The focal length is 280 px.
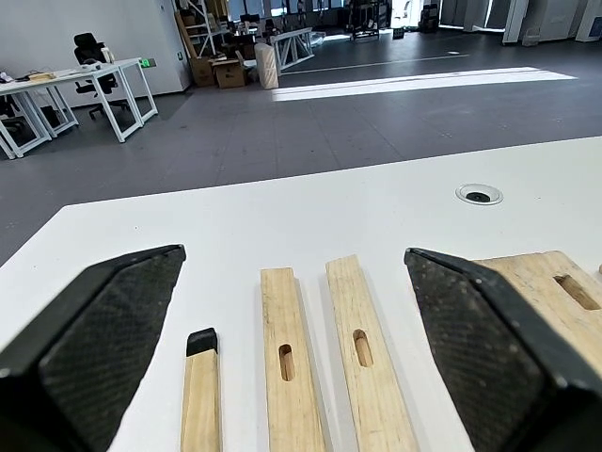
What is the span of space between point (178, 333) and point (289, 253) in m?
0.148

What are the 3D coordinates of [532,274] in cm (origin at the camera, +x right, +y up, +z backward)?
(21.0, -3.0, -25.8)

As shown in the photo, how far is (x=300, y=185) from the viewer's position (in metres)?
0.480

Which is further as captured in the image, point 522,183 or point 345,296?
point 522,183

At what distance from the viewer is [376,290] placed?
29.4 centimetres

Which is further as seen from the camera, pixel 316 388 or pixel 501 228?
pixel 501 228

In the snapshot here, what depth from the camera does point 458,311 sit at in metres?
0.068

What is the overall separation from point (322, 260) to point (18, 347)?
11.77 inches

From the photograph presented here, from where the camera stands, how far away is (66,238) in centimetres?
42.7

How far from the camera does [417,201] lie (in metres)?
0.414

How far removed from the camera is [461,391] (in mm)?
66

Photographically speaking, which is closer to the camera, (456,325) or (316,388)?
(456,325)

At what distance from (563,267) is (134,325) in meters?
0.340

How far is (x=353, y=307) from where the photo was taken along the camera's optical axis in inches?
10.01

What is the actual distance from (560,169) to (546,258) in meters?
0.266

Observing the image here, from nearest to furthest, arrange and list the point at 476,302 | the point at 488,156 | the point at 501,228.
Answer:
the point at 476,302 → the point at 501,228 → the point at 488,156

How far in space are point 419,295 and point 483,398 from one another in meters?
0.033

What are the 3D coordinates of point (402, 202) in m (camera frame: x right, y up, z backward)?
(0.147, 0.055, -0.413)

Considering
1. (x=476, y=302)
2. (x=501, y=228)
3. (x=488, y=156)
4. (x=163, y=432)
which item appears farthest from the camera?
(x=488, y=156)

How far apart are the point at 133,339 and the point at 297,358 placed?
0.567ft

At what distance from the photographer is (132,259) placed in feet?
0.240

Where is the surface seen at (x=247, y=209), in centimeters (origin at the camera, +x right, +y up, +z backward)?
(-8.2, 4.9, -44.0)

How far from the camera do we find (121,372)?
0.064m
